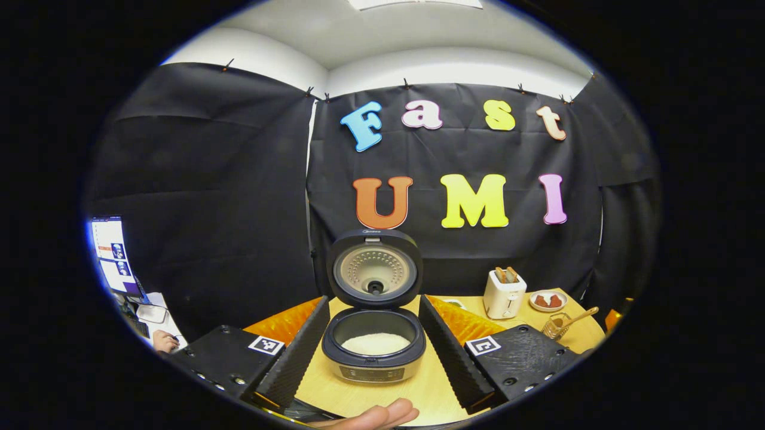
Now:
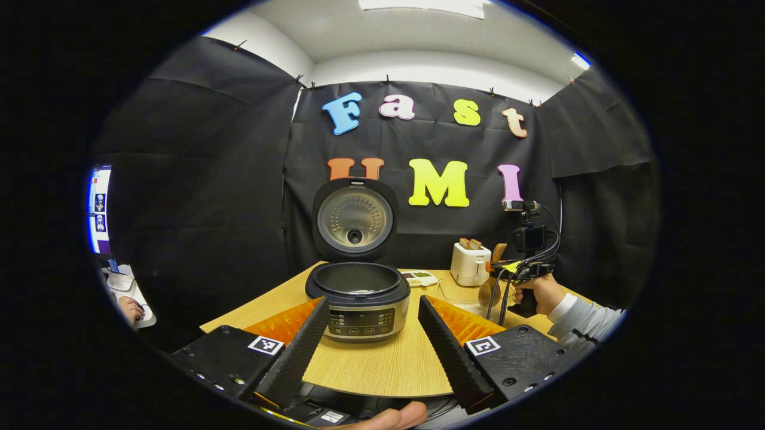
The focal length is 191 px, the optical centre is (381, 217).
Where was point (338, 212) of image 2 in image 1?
[356, 267]
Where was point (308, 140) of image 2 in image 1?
[330, 159]
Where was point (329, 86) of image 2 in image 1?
[344, 96]
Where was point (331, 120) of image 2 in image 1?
[351, 135]
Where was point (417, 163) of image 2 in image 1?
[449, 179]
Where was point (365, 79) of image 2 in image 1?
[382, 85]
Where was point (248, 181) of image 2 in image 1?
[270, 209]
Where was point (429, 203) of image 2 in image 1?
[464, 225]
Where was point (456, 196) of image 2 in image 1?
[494, 216]
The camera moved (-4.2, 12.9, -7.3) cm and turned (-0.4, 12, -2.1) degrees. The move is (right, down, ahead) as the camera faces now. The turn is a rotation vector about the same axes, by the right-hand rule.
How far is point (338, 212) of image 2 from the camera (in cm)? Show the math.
In image 1: (356, 267)
Lens distortion: too large to triangulate
Estimated depth ≈ 47.9 cm
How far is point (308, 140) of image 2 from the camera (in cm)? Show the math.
In image 1: (330, 159)
Lens distortion: too large to triangulate
Estimated depth ≈ 100.7 cm
